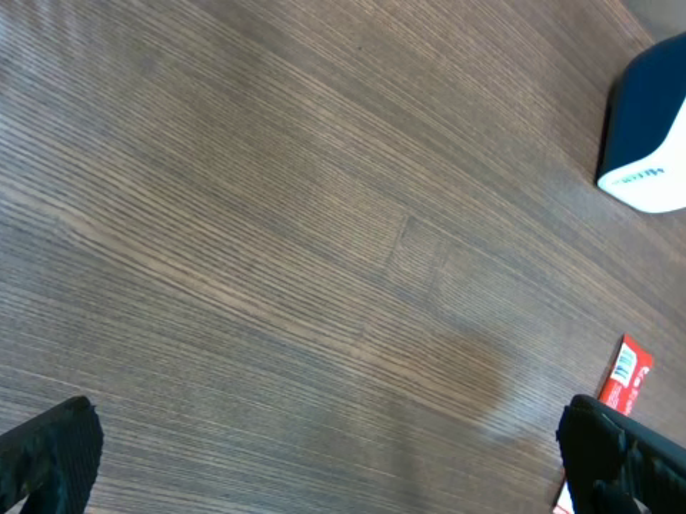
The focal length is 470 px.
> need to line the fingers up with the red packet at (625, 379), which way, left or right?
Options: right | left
right
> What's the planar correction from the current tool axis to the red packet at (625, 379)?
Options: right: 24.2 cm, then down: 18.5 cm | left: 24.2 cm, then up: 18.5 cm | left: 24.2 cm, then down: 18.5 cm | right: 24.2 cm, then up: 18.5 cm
right: 24.2 cm, then down: 18.5 cm
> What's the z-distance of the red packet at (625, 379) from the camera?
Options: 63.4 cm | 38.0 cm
38.0 cm
